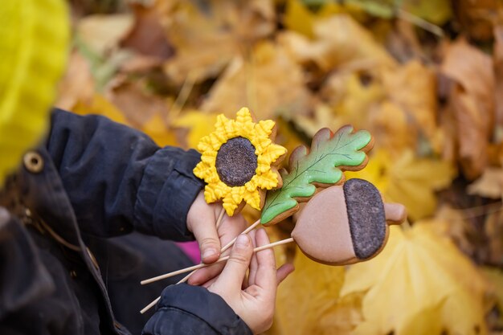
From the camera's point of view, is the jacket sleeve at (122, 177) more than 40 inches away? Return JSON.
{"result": false}

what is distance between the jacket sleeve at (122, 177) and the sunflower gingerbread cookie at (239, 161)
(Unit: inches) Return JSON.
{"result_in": 4.1}

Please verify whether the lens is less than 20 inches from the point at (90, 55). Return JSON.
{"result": false}

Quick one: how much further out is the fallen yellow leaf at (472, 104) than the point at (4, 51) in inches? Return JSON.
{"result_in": 17.7}

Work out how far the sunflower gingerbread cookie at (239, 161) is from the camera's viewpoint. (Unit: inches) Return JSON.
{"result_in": 23.6}

